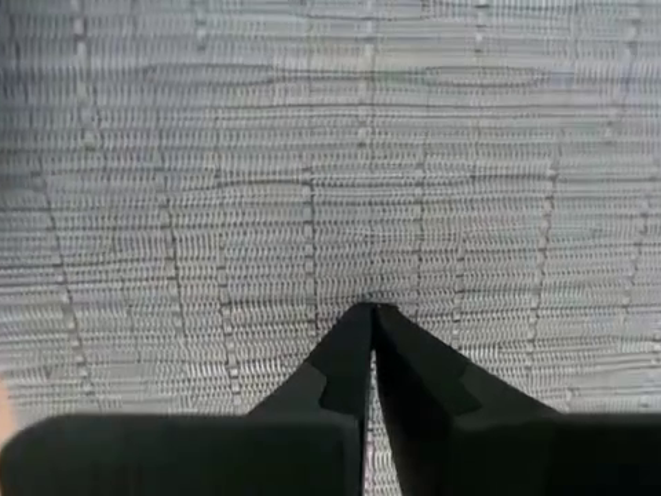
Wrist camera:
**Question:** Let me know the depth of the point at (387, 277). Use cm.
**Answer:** Somewhere near 10.9 cm.

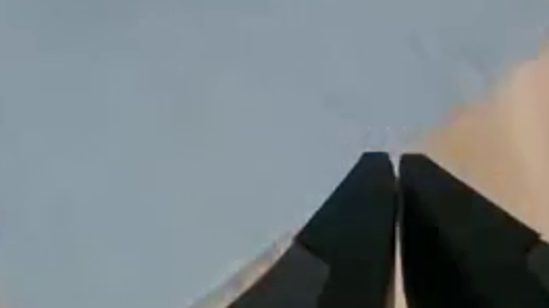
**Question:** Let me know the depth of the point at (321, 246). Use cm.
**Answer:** Somewhere near 7.4 cm.

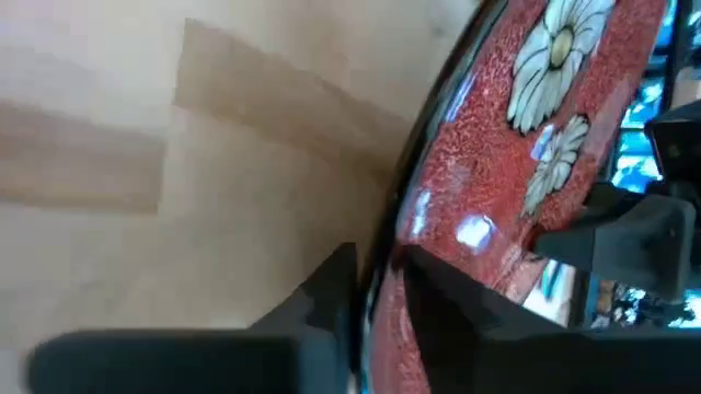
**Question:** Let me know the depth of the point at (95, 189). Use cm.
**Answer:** Somewhere near 6.5 cm.

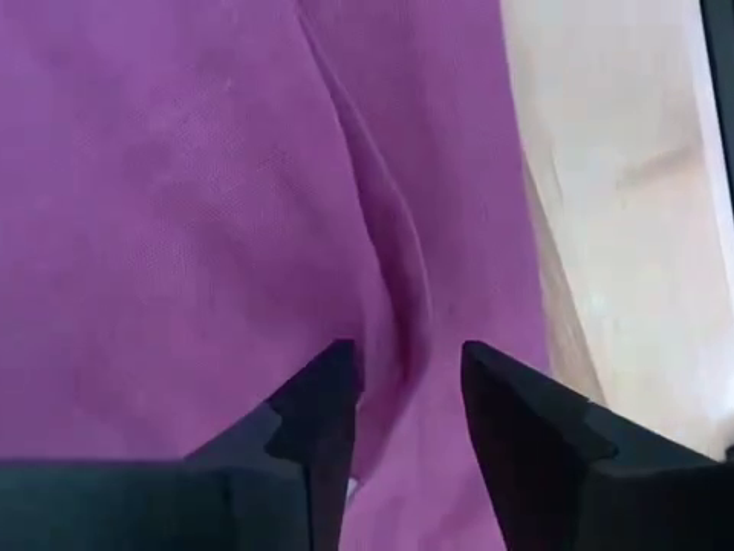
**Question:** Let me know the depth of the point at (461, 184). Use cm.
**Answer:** Somewhere near 11.6 cm.

